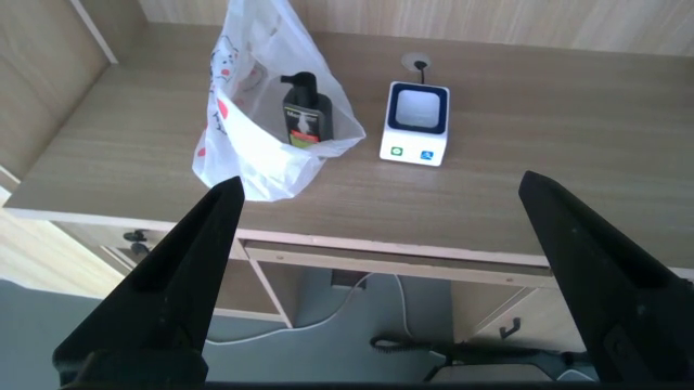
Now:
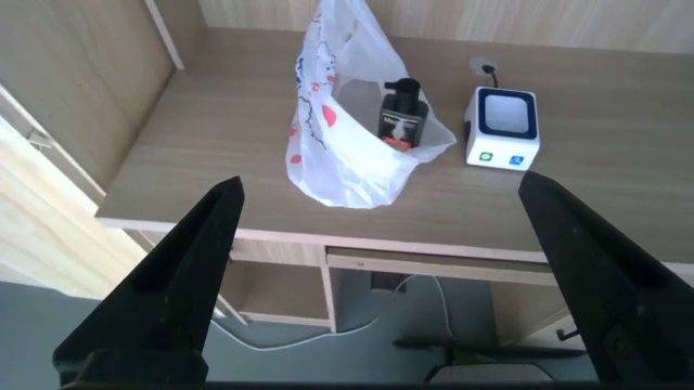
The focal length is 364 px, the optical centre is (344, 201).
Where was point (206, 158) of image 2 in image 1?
[124, 151]
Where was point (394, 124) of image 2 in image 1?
[297, 117]
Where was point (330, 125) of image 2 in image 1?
[224, 118]
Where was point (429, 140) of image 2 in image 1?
[344, 134]
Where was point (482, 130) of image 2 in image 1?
[390, 125]
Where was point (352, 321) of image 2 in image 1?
[309, 316]
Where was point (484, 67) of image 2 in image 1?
[416, 63]
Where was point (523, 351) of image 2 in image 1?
[474, 349]
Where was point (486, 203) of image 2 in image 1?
[393, 197]
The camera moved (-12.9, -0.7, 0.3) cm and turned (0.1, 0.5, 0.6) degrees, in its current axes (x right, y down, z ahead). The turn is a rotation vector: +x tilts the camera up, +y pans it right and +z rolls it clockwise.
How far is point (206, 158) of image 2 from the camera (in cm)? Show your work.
Match in image 1: (124, 151)
Lens distortion: small
Without the rotation = (124, 151) rotated by (-0.1, -0.5, -0.6) degrees = (119, 154)
Shift in x = 119 − 206 = -87 px
Pixels from centre = 119 − 344 = -225 px
Depth = (focal length × move right − pixels from centre × move ahead) / shift = (364 × (-12.9) − (-225) × 0.3) / (-87) = (-4695.6 − (-67.5)) / (-87) = -4628.1 / (-87) = 53.2 cm
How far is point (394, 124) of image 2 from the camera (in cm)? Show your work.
Match in image 1: (297, 117)
Lens distortion: small
Without the rotation = (297, 117) rotated by (-0.1, -0.5, -0.6) degrees = (293, 118)
Shift in x = 293 − 394 = -101 px
Pixels from centre = 293 − 344 = -51 px
Depth = (focal length × move right − pixels from centre × move ahead) / shift = (364 × (-12.9) − (-51) × 0.3) / (-101) = (-4695.6 − (-15.3)) / (-101) = -4680.3 / (-101) = 46.3 cm
